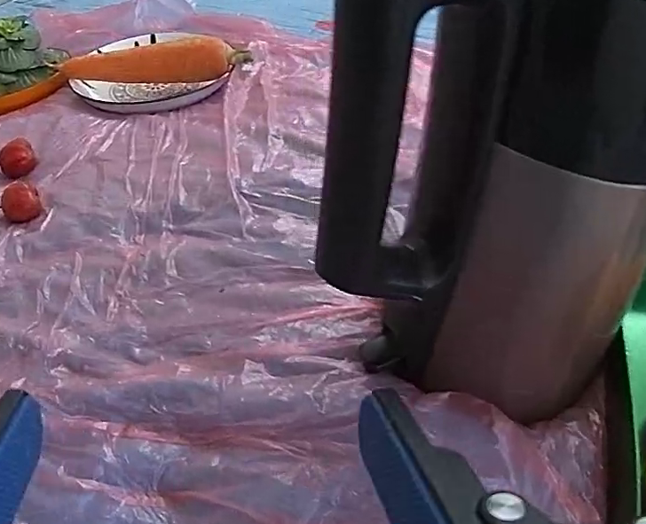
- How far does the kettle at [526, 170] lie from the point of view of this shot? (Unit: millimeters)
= 200
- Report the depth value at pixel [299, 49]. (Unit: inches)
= 24.2
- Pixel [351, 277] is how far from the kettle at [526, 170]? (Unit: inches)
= 3.3
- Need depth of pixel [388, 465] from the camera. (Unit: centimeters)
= 10.1
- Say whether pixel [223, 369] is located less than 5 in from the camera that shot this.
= No.
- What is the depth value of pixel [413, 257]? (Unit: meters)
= 0.248
